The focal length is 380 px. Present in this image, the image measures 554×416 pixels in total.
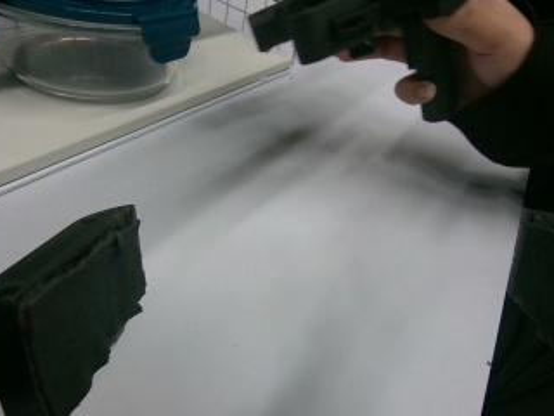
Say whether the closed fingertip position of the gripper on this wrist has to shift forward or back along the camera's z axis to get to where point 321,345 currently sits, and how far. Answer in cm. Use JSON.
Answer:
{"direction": "forward", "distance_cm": 7.4}

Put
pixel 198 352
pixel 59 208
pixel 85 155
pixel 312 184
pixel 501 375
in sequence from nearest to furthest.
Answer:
pixel 198 352 < pixel 501 375 < pixel 59 208 < pixel 85 155 < pixel 312 184

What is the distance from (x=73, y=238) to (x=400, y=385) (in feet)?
0.549

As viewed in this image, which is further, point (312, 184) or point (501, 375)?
point (312, 184)

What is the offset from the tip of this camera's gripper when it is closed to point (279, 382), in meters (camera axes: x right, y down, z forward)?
(-0.013, 0.071, 0.057)

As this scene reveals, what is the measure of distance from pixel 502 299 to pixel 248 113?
244 mm

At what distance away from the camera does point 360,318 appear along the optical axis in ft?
0.668

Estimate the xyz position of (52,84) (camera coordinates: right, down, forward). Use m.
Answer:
(-0.154, -0.085, 0.263)

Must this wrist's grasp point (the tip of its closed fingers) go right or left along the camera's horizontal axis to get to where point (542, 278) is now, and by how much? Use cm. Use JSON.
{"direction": "right", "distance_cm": 4.2}

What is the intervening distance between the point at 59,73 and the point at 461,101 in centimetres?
28.7

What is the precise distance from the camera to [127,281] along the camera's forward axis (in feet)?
0.260

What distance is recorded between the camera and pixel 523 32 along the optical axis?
23.8cm

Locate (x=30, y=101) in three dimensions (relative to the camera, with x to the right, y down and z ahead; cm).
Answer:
(-16.5, -7.1, 25.6)

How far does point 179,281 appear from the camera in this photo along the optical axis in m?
0.198

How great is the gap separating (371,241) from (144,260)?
0.142 metres

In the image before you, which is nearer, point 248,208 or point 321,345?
point 321,345

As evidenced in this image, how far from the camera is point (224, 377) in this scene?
0.547 feet

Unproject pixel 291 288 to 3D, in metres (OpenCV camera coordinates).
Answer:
(0.008, 0.045, 0.209)

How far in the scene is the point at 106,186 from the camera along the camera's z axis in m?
0.236

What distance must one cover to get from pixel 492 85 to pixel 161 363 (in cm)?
27.2

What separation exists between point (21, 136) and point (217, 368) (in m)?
0.183

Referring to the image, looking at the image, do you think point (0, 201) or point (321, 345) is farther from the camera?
point (0, 201)

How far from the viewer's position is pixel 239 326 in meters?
0.186

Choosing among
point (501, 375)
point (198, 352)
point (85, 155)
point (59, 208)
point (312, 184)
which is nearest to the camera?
point (198, 352)

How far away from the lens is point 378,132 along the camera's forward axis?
36.5cm

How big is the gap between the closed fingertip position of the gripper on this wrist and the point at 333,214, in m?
0.151

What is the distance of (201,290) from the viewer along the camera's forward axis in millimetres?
196
